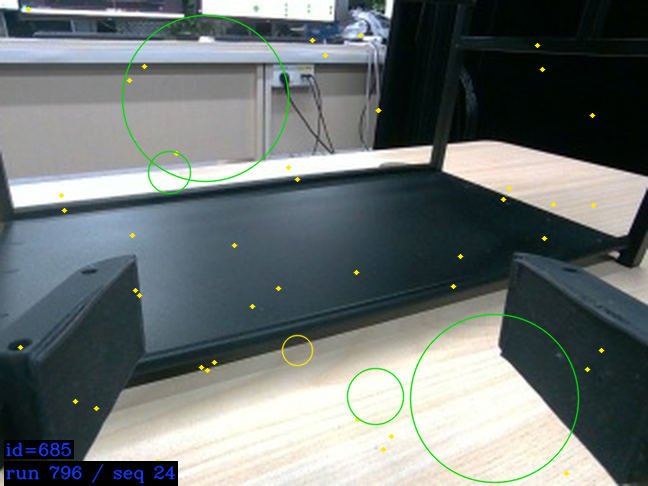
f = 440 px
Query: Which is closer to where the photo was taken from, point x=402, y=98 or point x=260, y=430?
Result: point x=260, y=430
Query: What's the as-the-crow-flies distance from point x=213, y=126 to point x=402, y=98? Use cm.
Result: 62 cm
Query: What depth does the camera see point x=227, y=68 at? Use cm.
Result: 141 cm
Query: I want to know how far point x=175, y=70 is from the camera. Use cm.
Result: 133 cm
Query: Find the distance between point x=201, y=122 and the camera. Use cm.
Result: 144 cm
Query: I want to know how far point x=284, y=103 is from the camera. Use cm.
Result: 156 cm
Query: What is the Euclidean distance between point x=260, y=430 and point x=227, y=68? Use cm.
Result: 143 cm
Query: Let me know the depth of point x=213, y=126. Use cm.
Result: 146 cm
